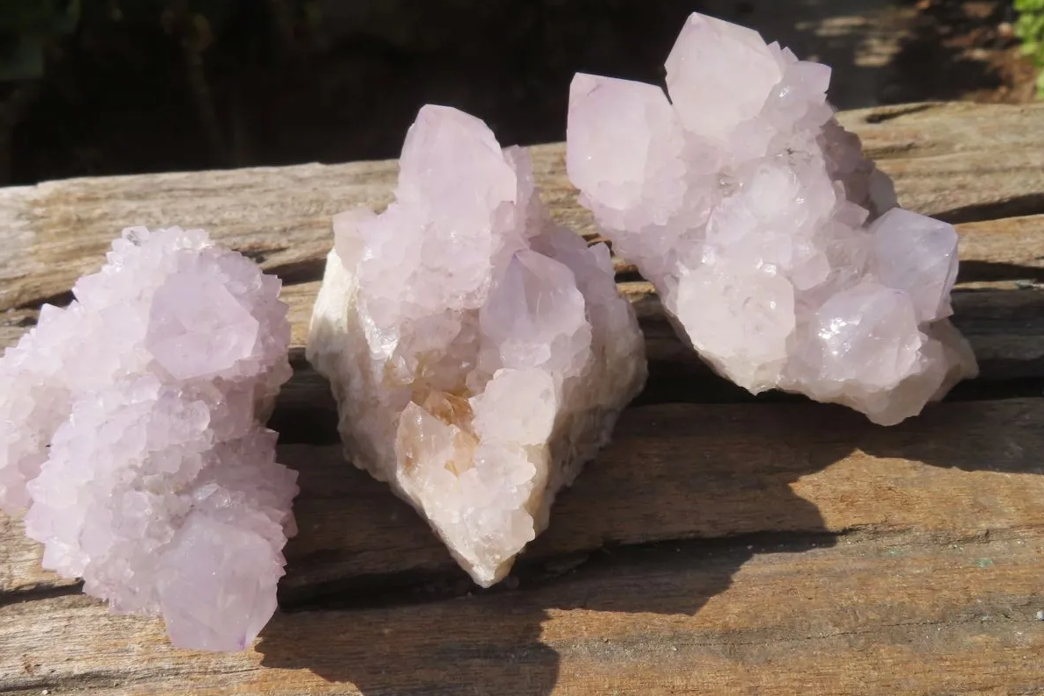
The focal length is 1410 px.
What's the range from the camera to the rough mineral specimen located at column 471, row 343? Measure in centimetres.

27.2 cm

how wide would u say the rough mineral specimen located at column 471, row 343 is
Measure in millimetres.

62 mm

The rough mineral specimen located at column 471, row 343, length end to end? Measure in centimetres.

9.0 cm

